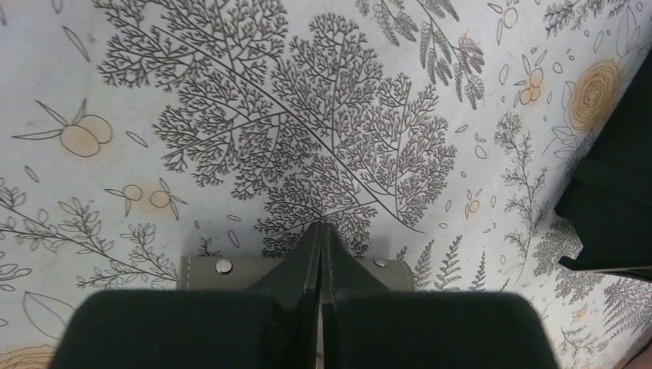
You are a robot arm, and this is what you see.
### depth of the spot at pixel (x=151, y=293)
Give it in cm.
3.4 cm

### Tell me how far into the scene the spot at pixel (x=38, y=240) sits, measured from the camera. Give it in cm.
11.1 cm

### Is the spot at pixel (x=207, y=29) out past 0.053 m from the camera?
yes

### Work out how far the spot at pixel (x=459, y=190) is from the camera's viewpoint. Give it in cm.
17.5 cm

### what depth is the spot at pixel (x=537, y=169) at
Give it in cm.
19.3 cm

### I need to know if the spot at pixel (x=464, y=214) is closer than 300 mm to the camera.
yes

